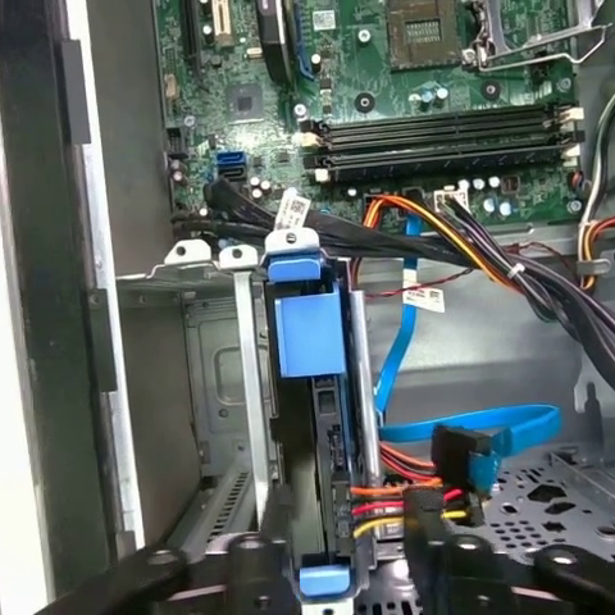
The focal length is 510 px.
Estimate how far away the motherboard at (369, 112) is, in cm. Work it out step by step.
Real size ≈ 23.9 cm
Edge pixels: (164, 112), (578, 112)
Apparent size = 578 - 164 = 414 px
Distance from the camera = focal length * real size / apparent size = 510 * 23.9 / 414 = 29.4 cm
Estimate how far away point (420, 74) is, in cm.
30.1
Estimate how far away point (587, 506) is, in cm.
25.3
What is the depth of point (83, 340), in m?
0.15
